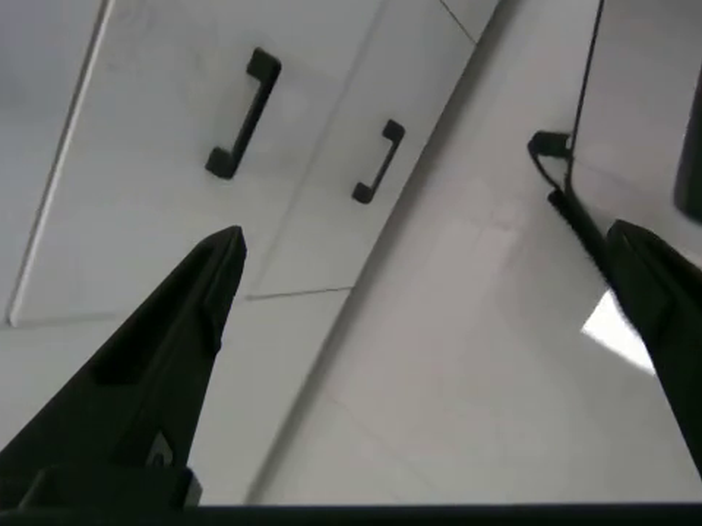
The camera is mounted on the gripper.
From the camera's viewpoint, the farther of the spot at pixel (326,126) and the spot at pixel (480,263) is the spot at pixel (480,263).
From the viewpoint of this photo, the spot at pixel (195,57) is 33 cm away.
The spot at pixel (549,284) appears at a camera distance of 64 cm.
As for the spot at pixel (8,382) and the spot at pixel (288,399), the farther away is the spot at pixel (288,399).
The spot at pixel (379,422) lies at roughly 78 cm from the camera.
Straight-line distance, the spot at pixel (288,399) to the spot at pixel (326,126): 38 cm.
